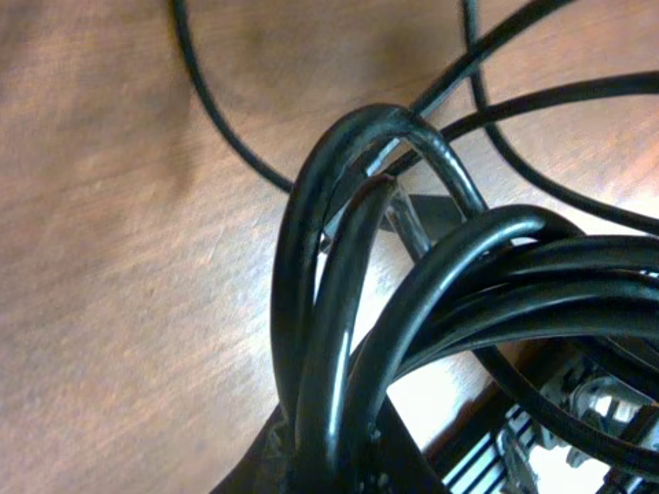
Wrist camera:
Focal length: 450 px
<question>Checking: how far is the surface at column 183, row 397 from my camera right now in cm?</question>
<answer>Its depth is about 21.2 cm.</answer>
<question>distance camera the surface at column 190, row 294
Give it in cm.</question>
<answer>It's roughly 20.8 cm from the lens.</answer>
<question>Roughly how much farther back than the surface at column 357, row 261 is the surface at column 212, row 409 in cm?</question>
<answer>Roughly 14.4 cm farther from the camera.</answer>
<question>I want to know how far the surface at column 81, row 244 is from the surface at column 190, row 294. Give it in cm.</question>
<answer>Straight line: 5.0 cm.</answer>
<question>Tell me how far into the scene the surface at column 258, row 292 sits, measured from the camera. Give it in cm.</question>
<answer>22.8 cm or so.</answer>
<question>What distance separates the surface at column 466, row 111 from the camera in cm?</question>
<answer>Looks like 29.8 cm.</answer>
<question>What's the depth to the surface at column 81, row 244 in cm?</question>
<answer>Somewhere near 18.1 cm.</answer>
